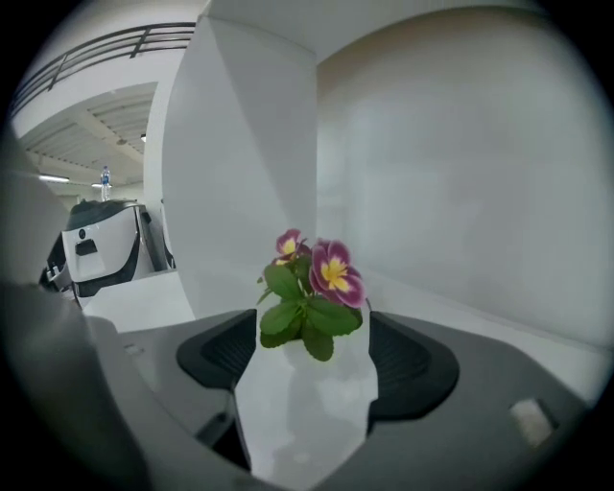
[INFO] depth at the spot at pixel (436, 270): 0.189m
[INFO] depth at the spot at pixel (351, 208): 0.306m
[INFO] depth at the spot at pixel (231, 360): 0.056m
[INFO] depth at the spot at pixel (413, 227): 0.213m
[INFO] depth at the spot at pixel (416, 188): 0.194m
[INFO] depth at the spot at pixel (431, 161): 0.163m
